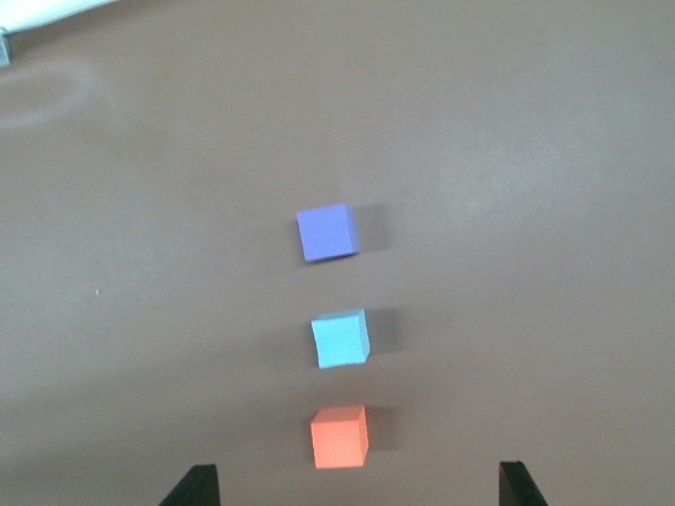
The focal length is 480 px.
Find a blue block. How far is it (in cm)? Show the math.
Pixel: (340, 333)
Endpoints: (337, 313), (345, 364)
Span in the image = √((345 - 337)² + (364 - 313)²) = 52 px
True span ≈ 6.4 cm
Depth = focal length · true span / span in the image = 480 · 6.4 / 52 = 59.1 cm
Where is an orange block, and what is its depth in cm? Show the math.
Pixel: (340, 437)
Endpoints: (337, 408), (342, 467)
Span in the image = √((342 - 337)² + (467 - 408)²) = 59 px
True span ≈ 7.6 cm
Depth = focal length · true span / span in the image = 480 · 7.6 / 59 = 61.8 cm
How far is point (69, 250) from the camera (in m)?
0.67
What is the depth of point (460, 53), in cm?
58.6
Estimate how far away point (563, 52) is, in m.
0.58
